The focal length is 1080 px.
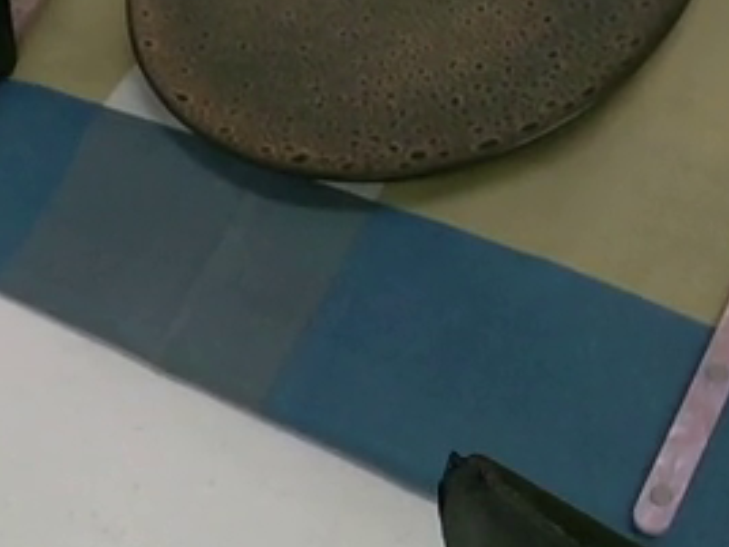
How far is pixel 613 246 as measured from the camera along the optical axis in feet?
1.330

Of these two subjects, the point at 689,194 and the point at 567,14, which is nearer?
the point at 689,194

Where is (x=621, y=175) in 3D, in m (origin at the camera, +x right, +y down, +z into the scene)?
(0.091, -0.035, 0.417)

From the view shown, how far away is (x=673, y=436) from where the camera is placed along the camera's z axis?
36.9 centimetres

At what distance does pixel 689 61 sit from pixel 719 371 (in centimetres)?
12.5

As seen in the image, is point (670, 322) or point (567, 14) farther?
point (567, 14)

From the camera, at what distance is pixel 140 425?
0.410 metres

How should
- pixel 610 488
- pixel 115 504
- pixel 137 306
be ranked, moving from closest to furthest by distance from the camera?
pixel 610 488 < pixel 115 504 < pixel 137 306

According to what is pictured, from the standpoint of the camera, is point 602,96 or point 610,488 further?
point 602,96

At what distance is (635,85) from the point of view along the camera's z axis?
0.433 meters

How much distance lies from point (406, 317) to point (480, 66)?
4.24 inches

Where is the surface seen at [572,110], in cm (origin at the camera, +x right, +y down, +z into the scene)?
(7.3, -5.8, 41.3)

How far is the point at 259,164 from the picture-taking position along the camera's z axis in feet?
1.419

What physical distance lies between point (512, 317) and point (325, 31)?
0.154 m

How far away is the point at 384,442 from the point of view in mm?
387

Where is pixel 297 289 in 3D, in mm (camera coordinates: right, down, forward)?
(-27, 7, 421)

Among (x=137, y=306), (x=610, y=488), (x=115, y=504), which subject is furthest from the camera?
(x=137, y=306)

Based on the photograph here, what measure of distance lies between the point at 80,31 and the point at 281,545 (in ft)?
0.883

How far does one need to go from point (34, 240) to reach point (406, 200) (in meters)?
0.162

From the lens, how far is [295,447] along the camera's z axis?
15.53 inches

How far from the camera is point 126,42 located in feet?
1.628

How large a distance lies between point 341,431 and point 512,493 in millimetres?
269

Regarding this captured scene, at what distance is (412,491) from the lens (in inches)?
14.92
